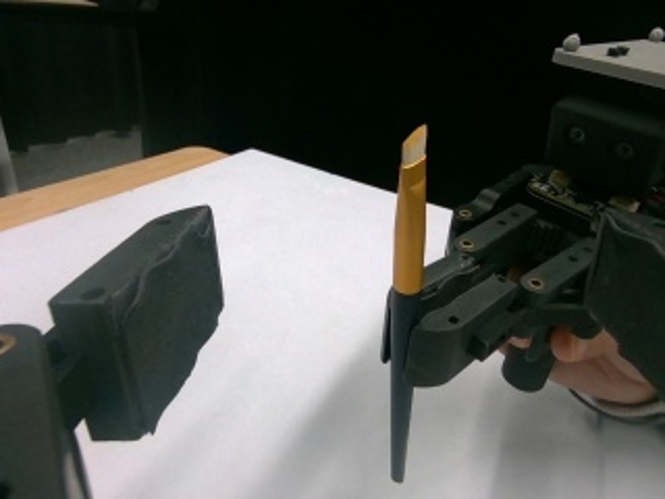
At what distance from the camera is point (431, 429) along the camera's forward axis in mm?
254

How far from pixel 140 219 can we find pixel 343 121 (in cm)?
72.9

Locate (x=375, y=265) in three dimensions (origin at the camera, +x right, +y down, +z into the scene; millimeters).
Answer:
(40, 14, 409)

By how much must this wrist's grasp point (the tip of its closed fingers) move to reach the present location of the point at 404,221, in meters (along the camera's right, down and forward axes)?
(0.003, -0.002, 0.003)

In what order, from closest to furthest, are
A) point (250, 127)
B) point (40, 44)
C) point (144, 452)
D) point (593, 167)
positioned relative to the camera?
point (593, 167)
point (144, 452)
point (250, 127)
point (40, 44)

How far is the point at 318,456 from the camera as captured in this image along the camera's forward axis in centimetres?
23.3

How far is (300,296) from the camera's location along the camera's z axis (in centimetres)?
35.5

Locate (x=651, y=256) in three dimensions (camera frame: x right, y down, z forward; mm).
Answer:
(55, 1, 72)

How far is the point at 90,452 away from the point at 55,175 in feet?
6.864

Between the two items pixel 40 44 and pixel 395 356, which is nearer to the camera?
pixel 395 356

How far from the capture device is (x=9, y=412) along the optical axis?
5.7 cm

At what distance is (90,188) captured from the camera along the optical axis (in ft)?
1.683

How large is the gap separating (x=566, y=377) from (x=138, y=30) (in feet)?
4.630

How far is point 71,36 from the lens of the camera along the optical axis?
82.41 inches

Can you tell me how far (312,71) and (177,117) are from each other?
54.0 centimetres

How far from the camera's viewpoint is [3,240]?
0.378m

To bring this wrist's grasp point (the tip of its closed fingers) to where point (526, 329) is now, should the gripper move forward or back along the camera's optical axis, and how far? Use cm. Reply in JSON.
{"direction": "forward", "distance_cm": 3.7}

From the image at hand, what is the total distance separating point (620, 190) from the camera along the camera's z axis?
0.567 ft

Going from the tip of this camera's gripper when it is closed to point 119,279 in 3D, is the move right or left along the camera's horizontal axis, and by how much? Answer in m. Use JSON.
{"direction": "left", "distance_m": 0.048}

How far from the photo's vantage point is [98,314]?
7.1cm

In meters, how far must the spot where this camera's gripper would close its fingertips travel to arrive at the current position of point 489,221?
0.085

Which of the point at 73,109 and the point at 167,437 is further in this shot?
the point at 73,109

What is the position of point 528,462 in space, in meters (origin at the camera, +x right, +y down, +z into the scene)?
(0.109, 0.118, 0.239)

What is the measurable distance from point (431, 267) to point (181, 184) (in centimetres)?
42.4

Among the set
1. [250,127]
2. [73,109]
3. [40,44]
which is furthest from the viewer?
[73,109]

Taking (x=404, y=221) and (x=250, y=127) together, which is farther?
(x=250, y=127)

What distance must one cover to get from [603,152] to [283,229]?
320 mm
